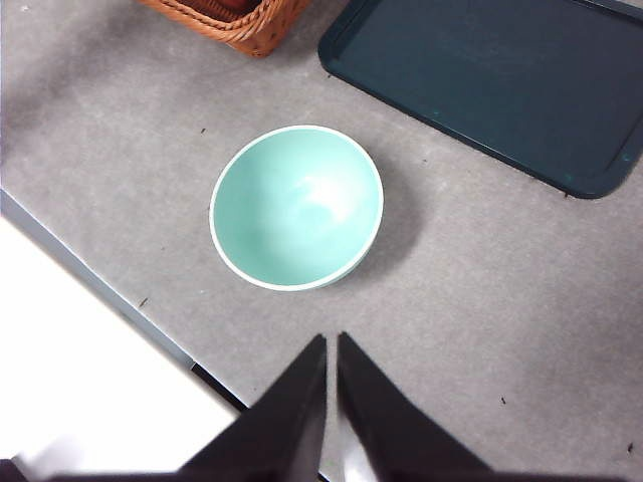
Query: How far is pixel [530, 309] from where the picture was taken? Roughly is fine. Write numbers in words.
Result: Thirty-one centimetres.
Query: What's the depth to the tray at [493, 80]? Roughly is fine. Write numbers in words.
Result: Thirty-six centimetres.
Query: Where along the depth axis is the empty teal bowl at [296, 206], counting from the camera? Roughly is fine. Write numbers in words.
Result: Thirty-six centimetres.
